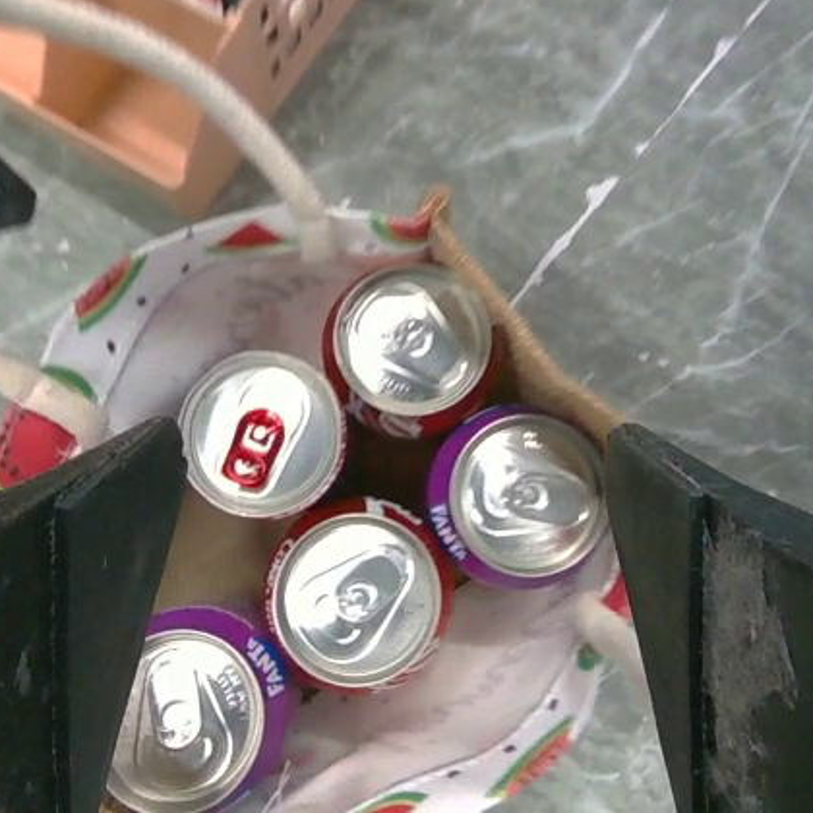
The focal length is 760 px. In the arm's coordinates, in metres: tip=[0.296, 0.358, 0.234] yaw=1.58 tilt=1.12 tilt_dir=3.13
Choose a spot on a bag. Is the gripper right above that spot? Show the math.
Bag: at (453, 740)
Going straight down, the gripper lands at: (396, 477)
Error right in the picture ≈ 0.019 m
Error up in the picture ≈ -0.085 m
Picture right, in the arm's axes = (cos(yaw), sin(yaw)) = (cos(1.58), sin(1.58)) = (-0.009, 1.000)
Picture up, in the arm's axes = (-sin(yaw), cos(yaw)) = (-1.000, -0.009)
Move = error right × picture right + error up × picture up = 0.019 × (-0.009, 1.000) + (-0.085) × (-1.000, -0.009) = (0.085, 0.020) m
New position = tip + move = (0.296, 0.358) + (0.085, 0.020) = (0.381, 0.378) m
Distance to move = √(0.085² + 0.020²) = 0.087 m
Lined up (within 0.02 m)? 0.087 ≥ 0.02, so no
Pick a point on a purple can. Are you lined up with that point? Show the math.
Purple can: at (513, 488)
Going straight down, the gripper lands at: (396, 477)
Error right in the picture ≈ 0.039 m
Error up in the picture ≈ -0.005 m
Picture right, in the arm's axes = (cos(yaw), sin(yaw)) = (cos(1.58), sin(1.58)) = (-0.009, 1.000)
Picture up, in the arm's axes = (-sin(yaw), cos(yaw)) = (-1.000, -0.009)
Move = error right × picture right + error up × picture up = 0.039 × (-0.009, 1.000) + (-0.005) × (-1.000, -0.009) = (0.005, 0.039) m
New position = tip + move = (0.296, 0.358) + (0.005, 0.039) = (0.301, 0.397) m
Distance to move = √(0.005² + 0.039²) = 0.039 m
Lined up (within 0.02 m)? 0.039 ≥ 0.02, so no
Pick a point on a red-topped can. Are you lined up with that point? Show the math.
Red-topped can: at (411, 347)
Going straight down, the gripper lands at: (396, 477)
Error right in the picture ≈ 0.003 m
Error up in the picture ≈ 0.042 m
Picture right, in the arm's axes = (cos(yaw), sin(yaw)) = (cos(1.58), sin(1.58)) = (-0.009, 1.000)
Picture up, in the arm's axes = (-sin(yaw), cos(yaw)) = (-1.000, -0.009)
Move = error right × picture right + error up × picture up = 0.003 × (-0.009, 1.000) + 0.042 × (-1.000, -0.009) = (-0.042, 0.003) m
New position = tip + move = (0.296, 0.358) + (-0.042, 0.003) = (0.254, 0.361) m
Distance to move = √((-0.042)² + 0.003²) = 0.042 m
Lined up (within 0.02 m)? 0.042 ≥ 0.02, so no
